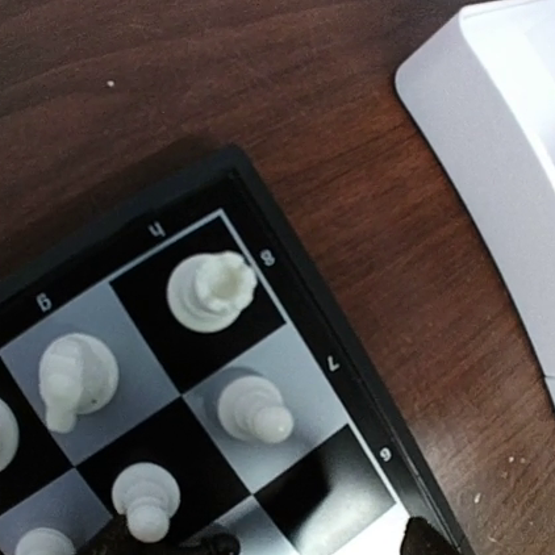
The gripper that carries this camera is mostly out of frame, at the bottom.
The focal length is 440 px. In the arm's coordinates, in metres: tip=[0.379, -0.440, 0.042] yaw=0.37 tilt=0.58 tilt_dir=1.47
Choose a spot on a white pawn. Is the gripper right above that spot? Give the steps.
White pawn: pixel (145, 501)
Spot straight below the gripper: (255, 522)
Error right in the picture ≈ -0.028 m
Error up in the picture ≈ 0.013 m
Picture right, in the arm's axes = (cos(yaw), sin(yaw)) = (cos(0.37), sin(0.37)) = (0.932, 0.362)
Picture up, in the arm's axes = (-sin(yaw), cos(yaw)) = (-0.362, 0.932)
Move = error right × picture right + error up × picture up = -0.028 × (0.932, 0.362) + 0.013 × (-0.362, 0.932) = (-0.031, 0.002) m
New position = tip + move = (0.379, -0.440) + (-0.031, 0.002) = (0.348, -0.438) m
Length of the move = √((-0.031)² + 0.002²) = 0.031 m
Lined up (within 0.02 m)? 0.031 ≥ 0.02, so no
